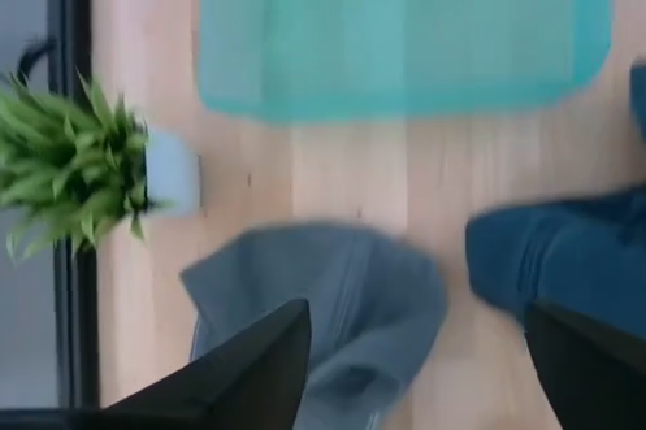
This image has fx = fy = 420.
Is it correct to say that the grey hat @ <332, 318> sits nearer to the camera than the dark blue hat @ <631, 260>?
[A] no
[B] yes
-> [A]
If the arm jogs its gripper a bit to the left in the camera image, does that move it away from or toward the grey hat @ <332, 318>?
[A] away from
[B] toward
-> [B]
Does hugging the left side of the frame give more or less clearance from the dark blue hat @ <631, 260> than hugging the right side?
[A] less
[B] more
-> [B]
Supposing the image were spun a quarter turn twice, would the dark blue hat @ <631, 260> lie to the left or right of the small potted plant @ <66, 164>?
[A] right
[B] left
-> [B]
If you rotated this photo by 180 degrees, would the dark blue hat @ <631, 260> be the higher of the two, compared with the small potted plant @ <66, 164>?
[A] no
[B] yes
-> [B]
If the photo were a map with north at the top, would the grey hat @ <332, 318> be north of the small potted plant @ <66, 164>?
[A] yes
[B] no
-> [B]
